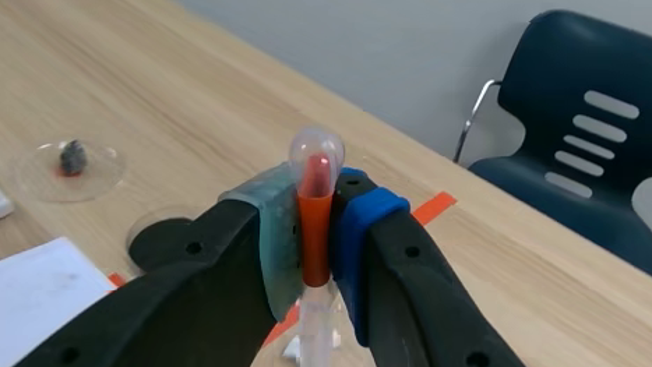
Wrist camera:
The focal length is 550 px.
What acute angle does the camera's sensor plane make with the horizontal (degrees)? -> Roughly 54 degrees
